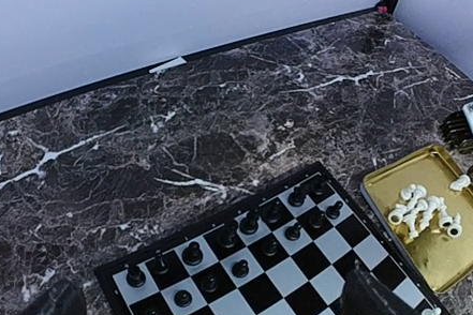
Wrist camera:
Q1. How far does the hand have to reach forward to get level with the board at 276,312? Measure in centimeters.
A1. 12.9

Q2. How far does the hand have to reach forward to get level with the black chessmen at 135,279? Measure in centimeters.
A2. 14.7

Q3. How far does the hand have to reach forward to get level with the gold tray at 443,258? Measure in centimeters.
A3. 18.3

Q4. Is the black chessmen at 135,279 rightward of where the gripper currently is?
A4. no

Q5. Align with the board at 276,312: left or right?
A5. right

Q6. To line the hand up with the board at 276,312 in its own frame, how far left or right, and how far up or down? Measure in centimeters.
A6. 6.0 right, then 20.4 down

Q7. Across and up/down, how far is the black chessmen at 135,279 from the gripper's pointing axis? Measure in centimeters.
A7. 6.6 left, then 17.7 down

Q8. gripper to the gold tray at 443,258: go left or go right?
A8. right

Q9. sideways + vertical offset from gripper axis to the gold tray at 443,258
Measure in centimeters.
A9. 27.9 right, then 22.3 down

